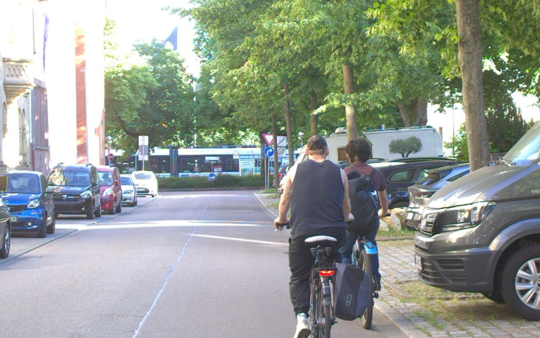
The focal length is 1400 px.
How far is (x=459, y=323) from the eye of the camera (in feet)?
43.2

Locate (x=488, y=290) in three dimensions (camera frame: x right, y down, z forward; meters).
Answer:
(1.99, 1.10, 12.81)

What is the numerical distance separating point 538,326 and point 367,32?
1428cm

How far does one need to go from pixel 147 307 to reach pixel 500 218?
4.51m

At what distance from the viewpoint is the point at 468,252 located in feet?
42.8

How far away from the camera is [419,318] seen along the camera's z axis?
13926 mm

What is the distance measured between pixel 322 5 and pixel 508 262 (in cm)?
1314

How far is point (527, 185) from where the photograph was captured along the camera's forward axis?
42.0 ft

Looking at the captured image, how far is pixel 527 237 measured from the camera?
12.8 metres

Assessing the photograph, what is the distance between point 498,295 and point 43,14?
129ft

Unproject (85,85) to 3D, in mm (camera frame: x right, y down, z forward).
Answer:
(-10536, -4715, 79815)

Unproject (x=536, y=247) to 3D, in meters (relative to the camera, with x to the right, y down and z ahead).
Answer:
(2.50, 0.73, 13.20)

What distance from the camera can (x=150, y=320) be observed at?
46.0ft

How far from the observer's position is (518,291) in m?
12.7

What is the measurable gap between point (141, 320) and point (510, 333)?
3834 millimetres

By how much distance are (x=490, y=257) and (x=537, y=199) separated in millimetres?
684

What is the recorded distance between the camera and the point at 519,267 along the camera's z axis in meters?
12.9

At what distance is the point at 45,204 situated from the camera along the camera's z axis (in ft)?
106
